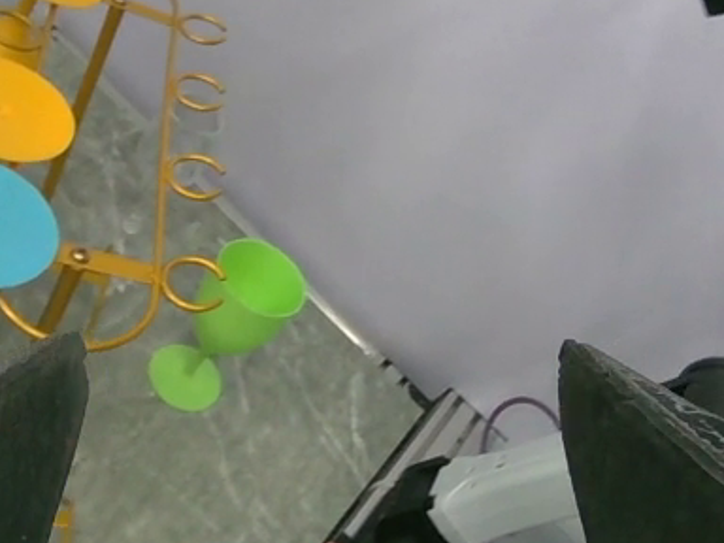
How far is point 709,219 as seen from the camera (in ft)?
2.557

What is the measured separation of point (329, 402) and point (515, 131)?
1.142 ft

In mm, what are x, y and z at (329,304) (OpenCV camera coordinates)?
(-42, 41, 1031)

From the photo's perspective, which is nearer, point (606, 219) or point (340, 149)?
point (606, 219)

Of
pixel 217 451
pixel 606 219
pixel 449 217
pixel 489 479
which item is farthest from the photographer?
pixel 449 217

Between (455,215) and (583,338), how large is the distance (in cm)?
19.3

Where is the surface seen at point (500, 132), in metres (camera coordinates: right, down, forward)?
(0.143, -0.143, 0.842)

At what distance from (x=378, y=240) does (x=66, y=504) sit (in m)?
0.461

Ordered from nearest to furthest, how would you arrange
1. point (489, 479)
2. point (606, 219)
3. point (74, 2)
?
point (74, 2) < point (489, 479) < point (606, 219)

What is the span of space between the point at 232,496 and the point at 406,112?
17.17 inches

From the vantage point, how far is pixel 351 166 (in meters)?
0.942

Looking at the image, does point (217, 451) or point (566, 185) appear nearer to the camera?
point (217, 451)

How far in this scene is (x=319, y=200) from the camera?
98.2 centimetres

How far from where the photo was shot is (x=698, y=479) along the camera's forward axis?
9.0cm

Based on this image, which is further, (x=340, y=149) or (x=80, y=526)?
(x=340, y=149)

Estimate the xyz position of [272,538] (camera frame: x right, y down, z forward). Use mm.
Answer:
(-82, 243, 743)

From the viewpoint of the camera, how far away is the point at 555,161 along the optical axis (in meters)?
0.826

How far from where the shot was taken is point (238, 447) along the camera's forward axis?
0.783 metres

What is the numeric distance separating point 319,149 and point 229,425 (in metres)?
0.343

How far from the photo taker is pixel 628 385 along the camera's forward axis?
117mm

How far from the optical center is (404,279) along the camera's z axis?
3.173 ft

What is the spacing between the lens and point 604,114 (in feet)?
2.577

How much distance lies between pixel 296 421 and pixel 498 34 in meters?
0.440
